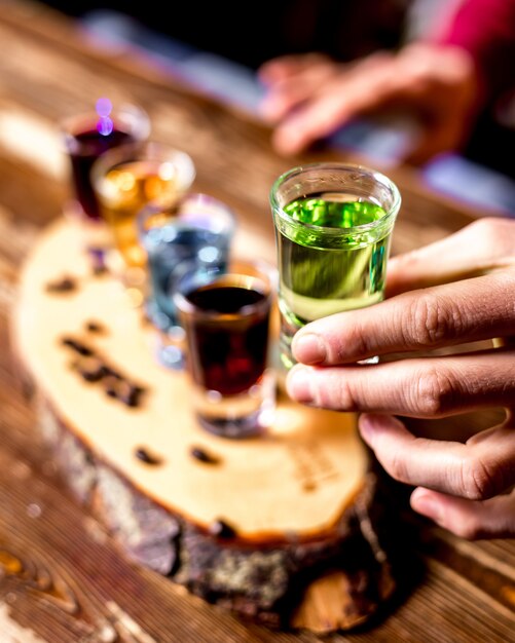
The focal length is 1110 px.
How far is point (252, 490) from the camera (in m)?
0.452
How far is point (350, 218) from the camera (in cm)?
38.7
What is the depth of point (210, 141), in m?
0.685
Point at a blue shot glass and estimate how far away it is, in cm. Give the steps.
Position in the image: (179, 255)
Opposite edges: (160, 362), (197, 193)
Size in pixels = sqrt((197 - 160)^2 + (362 - 193)^2) = 173 px
Actual size: about 8.2 cm
Distance = focal length * actual size / size in pixels = 1110 * 8.2 / 173 = 52.6 cm
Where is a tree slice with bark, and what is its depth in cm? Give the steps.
Position in the image: (191, 478)
Opposite edges: (19, 305), (373, 613)
Size in pixels = sqrt((373 - 19)^2 + (613 - 305)^2) = 469 px
Actual size: about 19.4 cm
Distance = focal length * actual size / size in pixels = 1110 * 19.4 / 469 = 45.9 cm
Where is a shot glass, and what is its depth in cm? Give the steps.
Position in the image: (329, 242)
Opposite edges: (284, 372), (352, 164)
Size in pixels = sqrt((352 - 284)^2 + (372 - 164)^2) = 219 px
Actual size: about 7.4 cm
Distance = focal length * actual size / size in pixels = 1110 * 7.4 / 219 = 37.5 cm
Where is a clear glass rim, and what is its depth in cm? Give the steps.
Position in the image: (336, 167)
Opposite edges: (269, 192), (401, 198)
Size in pixels = sqrt((401 - 269)^2 + (198 - 192)^2) = 132 px
Actual size: about 4.4 cm
Distance = focal length * actual size / size in pixels = 1110 * 4.4 / 132 = 37.0 cm
